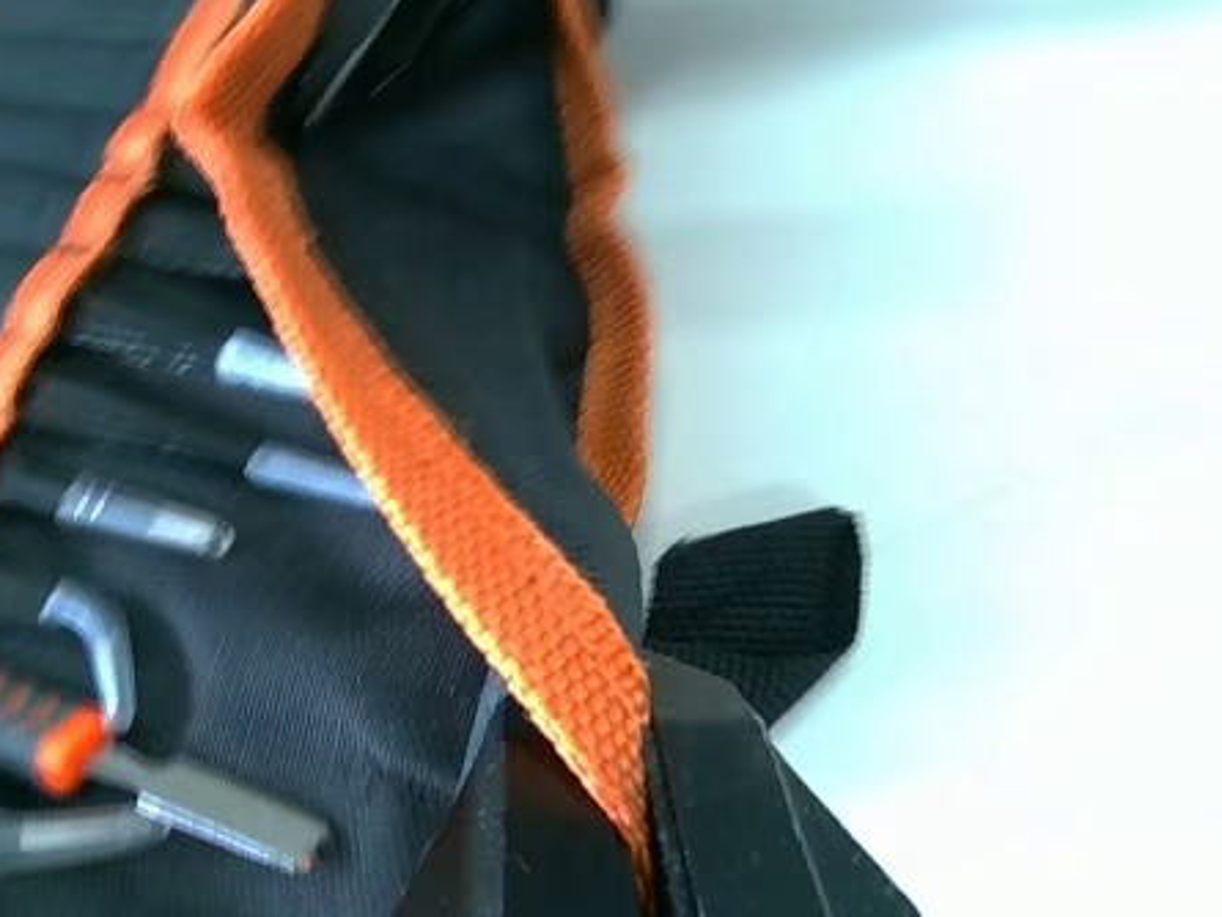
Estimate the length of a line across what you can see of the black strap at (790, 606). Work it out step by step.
Real size ≈ 2.3 cm
Edge pixels: (687, 542), (853, 645)
Size in pixels = √((853 − 687)² + (645 − 542)²) = 195 px
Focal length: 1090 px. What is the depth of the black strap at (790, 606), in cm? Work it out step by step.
Distance from the camera = focal length × real size / size in pixels = 1090 × 2.3 / 195 = 12.9 cm
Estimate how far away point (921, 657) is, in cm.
12.3
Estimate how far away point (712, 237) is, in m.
0.153
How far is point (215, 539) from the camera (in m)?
0.142
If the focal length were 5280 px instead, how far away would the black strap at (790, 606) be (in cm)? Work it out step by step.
Distance from the camera = focal length × real size / size in pixels = 5280 × 2.3 / 195 = 62.3 cm
